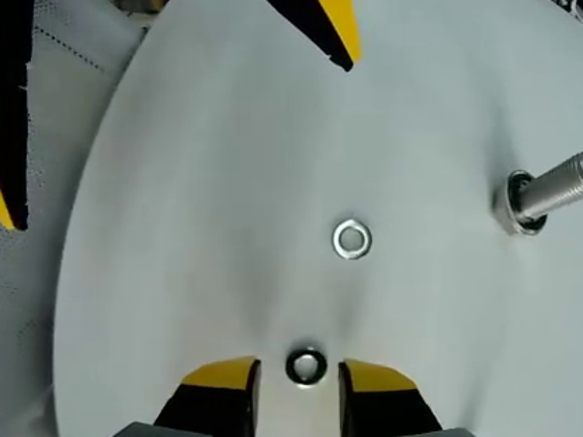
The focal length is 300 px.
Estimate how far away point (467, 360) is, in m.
0.12
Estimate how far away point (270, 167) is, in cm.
14.5
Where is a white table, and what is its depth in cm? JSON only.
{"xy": [249, 170], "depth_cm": 14.6}
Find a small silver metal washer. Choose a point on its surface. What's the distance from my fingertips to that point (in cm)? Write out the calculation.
Where the fingertips would meet: pixel (293, 367), depth: about 12.5 cm
Small silver metal washer: pixel (337, 246), depth: about 13.5 cm
Forward = object depth - fingertip depth = 13.5 - 12.5 = 1.0 cm
Right of the fingertips: about 2.0 cm
Down from the fingertips: about -5.5 cm
Straight-line distance = sqrt(forward^2 + right^2 + down^2) = sqrt(1.0^2 + 2.0^2 + (-5.5)^2) = 5.9 cm
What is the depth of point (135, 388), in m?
0.12
